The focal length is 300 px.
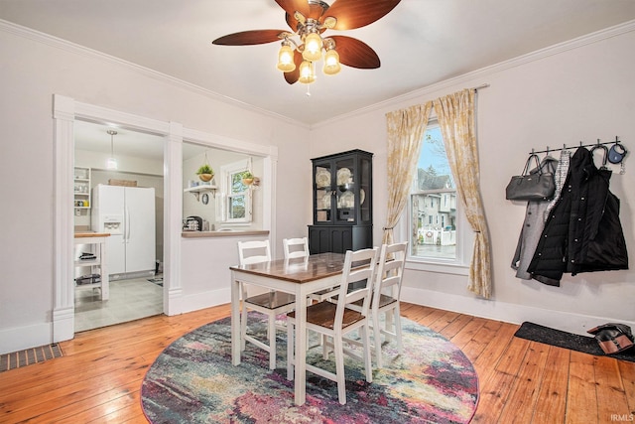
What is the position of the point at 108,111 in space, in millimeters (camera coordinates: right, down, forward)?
(-2059, -988, 2938)

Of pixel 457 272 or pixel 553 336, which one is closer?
pixel 553 336

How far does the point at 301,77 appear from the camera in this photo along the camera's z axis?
7.42 feet

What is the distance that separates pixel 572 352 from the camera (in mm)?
2400

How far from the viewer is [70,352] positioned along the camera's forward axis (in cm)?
246

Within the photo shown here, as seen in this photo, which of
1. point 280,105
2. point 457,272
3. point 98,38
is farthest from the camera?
point 280,105

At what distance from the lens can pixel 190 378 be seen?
2037 mm

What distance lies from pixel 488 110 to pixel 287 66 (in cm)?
236

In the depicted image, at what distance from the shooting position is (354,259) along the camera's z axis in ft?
5.98

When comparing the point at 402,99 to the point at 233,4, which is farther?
the point at 402,99

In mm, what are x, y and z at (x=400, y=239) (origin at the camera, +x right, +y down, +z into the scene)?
(1093, 367, 3932)

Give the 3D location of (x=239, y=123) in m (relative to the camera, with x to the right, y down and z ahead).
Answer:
(-1.06, -1.20, 4.05)

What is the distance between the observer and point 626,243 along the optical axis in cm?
249

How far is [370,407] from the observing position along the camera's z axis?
1728 millimetres

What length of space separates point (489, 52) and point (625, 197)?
1731 millimetres

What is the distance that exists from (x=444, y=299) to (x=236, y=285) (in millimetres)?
2510

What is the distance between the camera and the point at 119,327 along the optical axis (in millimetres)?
3027

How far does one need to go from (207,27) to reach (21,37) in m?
1.59

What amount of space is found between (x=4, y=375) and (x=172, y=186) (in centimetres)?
201

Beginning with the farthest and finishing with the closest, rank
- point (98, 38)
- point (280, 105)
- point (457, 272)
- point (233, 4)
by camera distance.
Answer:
point (280, 105) → point (457, 272) → point (98, 38) → point (233, 4)

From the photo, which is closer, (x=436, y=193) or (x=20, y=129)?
(x=20, y=129)

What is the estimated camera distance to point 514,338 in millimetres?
2686

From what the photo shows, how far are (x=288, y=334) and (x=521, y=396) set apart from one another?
4.87 feet
